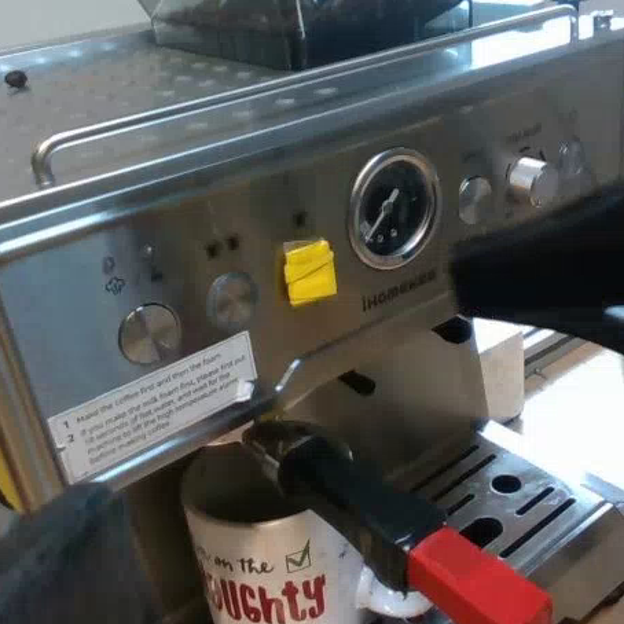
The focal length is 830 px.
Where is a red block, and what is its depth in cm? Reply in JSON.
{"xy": [494, 604], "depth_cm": 25.2}
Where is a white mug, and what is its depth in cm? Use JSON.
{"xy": [292, 590], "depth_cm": 37.6}
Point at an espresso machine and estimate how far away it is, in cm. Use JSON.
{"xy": [197, 246], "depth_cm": 25.7}
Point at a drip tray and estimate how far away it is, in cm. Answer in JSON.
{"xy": [569, 533], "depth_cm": 47.0}
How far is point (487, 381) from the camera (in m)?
0.626
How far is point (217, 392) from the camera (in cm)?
28.1
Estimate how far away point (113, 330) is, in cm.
24.5
